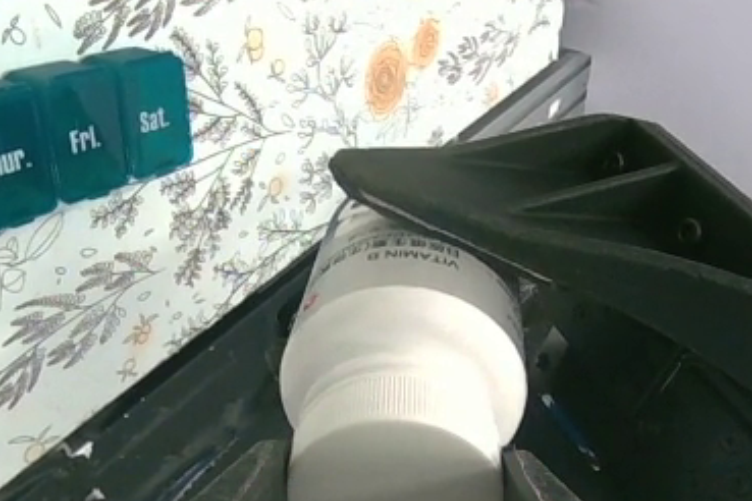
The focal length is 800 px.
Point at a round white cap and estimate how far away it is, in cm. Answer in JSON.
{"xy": [398, 471], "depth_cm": 13.8}
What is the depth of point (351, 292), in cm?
15.4
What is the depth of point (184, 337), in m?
0.359
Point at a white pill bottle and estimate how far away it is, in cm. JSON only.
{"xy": [402, 361], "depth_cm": 14.5}
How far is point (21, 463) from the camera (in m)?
0.305
